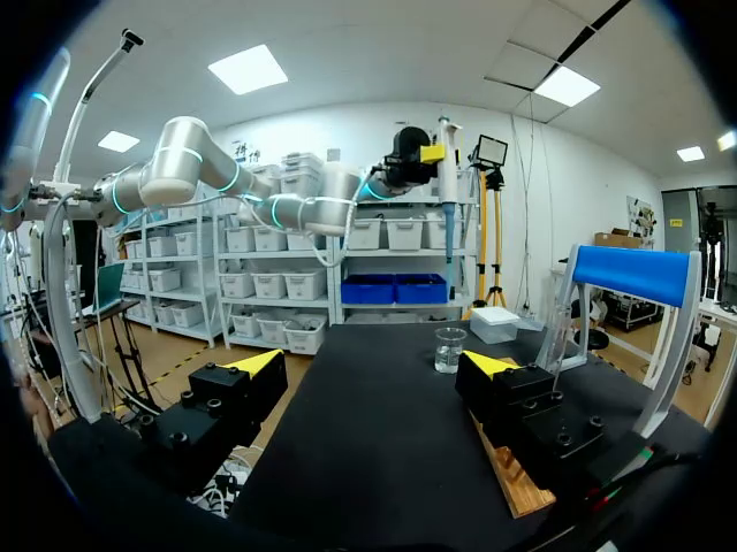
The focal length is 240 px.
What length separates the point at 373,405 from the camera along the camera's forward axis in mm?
364

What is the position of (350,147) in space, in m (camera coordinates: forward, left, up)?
(2.321, 0.240, 1.268)

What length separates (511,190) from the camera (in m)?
2.271

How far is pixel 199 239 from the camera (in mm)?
1938

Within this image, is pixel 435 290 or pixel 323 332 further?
pixel 323 332

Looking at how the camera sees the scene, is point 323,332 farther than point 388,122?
No

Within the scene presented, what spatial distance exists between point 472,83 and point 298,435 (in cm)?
278.4

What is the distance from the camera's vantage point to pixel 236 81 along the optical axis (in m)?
1.483

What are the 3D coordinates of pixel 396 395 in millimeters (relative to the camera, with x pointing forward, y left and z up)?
(393, -41, -227)

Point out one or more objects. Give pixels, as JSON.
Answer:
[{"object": "beaker", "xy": [449, 349]}]

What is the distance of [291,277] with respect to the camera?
195.7 centimetres

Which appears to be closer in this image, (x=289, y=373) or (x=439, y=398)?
(x=439, y=398)

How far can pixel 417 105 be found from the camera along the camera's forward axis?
2.240m

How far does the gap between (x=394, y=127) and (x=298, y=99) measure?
3.646ft

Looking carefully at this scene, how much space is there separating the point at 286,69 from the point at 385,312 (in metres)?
2.507

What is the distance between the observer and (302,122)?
91.05 inches

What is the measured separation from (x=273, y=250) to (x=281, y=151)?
121.3cm

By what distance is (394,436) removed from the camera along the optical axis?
28.5 centimetres
